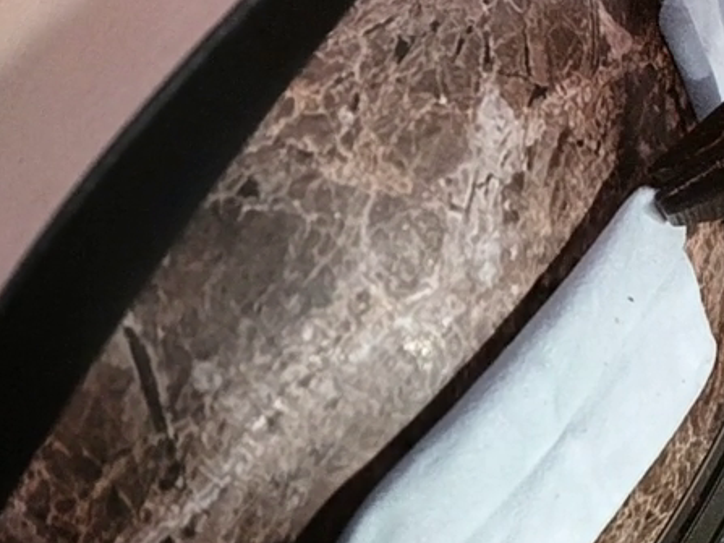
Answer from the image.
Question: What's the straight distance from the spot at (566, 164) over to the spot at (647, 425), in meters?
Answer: approximately 0.072 m

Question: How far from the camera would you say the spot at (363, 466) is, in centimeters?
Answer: approximately 9.5 cm

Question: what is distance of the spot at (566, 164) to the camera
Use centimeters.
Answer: approximately 11.5 cm

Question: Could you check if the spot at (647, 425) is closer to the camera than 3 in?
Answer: no

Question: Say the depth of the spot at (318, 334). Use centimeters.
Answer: approximately 9.0 cm

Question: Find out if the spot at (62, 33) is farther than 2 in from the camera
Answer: yes

